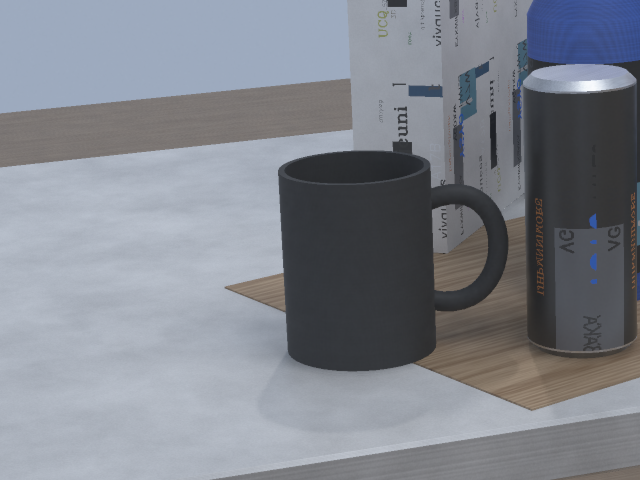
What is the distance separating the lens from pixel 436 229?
1.071 meters

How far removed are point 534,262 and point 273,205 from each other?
0.352 metres

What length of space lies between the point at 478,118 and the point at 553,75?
9.48 inches

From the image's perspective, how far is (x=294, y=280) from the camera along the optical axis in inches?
35.01

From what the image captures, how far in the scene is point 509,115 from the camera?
1164mm

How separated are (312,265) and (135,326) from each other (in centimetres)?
13.6

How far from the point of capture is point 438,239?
107.2 centimetres

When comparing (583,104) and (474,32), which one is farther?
(474,32)

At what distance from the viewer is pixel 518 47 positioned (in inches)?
46.15

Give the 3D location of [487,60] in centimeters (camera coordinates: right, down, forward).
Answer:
(10.1, -10.8, 111.7)

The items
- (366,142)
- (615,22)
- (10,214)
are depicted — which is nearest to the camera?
(615,22)

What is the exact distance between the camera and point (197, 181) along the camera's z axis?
1285 millimetres

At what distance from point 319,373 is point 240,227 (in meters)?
0.286

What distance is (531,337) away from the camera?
0.899m

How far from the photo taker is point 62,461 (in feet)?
2.599

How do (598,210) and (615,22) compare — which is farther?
(615,22)

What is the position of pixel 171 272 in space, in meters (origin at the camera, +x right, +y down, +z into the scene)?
(-0.085, 0.019, 1.067)
